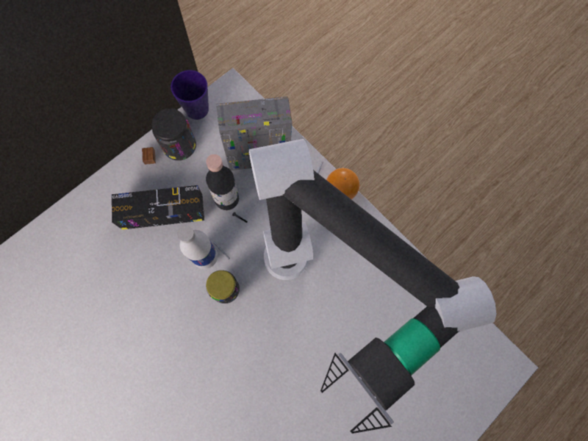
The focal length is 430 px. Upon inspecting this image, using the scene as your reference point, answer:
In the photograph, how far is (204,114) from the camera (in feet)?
3.592

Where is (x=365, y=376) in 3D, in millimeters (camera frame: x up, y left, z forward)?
(-232, -106, 636)

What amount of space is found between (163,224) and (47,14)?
0.511 meters

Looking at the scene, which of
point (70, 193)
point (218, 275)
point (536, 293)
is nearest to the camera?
point (218, 275)

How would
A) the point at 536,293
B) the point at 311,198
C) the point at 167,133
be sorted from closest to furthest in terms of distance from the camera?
1. the point at 311,198
2. the point at 167,133
3. the point at 536,293

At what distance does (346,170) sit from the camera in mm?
1014

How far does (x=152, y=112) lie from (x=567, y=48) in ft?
7.072

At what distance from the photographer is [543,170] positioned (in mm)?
2068

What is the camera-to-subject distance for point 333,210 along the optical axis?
0.651 m

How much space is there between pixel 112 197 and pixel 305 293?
0.492 m

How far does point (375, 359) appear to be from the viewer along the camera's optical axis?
645 millimetres

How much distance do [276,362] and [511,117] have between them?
1830mm

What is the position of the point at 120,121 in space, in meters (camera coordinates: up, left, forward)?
(0.314, 0.550, 1.362)

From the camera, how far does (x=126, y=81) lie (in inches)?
48.90

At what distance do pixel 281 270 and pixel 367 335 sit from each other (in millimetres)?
249

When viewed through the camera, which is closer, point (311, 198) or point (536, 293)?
point (311, 198)

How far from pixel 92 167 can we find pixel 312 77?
1180mm

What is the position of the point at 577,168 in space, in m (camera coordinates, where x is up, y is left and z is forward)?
(0.251, -1.374, 2.078)

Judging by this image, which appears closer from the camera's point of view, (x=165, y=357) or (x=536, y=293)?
(x=165, y=357)

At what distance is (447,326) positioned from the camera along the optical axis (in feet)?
2.165

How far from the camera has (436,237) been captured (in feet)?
6.418

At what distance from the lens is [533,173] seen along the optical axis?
6.765ft
